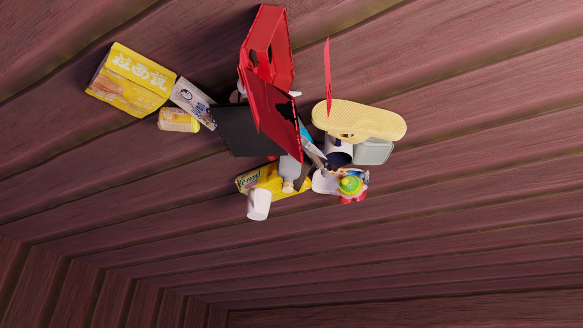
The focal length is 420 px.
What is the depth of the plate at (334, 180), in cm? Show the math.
Edges: (311, 183), (368, 178)
True span ≈ 19.8 cm
Span in pixels = √((368 - 311)² + (183 - 178)²) = 57 px
Depth = focal length × true span / span in pixels = 420 × 19.8 / 57 = 145.9 cm
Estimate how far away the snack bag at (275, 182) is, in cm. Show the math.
Edges: (235, 179), (311, 183)
True span ≈ 26.5 cm
Span in pixels = √((311 - 235)² + (183 - 179)²) = 76 px
Depth = focal length × true span / span in pixels = 420 × 26.5 / 76 = 146.4 cm
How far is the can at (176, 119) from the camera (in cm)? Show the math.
Edges: (158, 120), (199, 123)
True span ≈ 11.6 cm
Span in pixels = √((199 - 158)² + (123 - 120)²) = 41 px
Depth = focal length × true span / span in pixels = 420 × 11.6 / 41 = 118.8 cm
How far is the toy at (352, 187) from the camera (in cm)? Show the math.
Edges: (349, 170), (349, 203)
True span ≈ 11.1 cm
Span in pixels = 203 - 170 = 33 px
Depth = focal length × true span / span in pixels = 420 × 11.1 / 33 = 141.3 cm
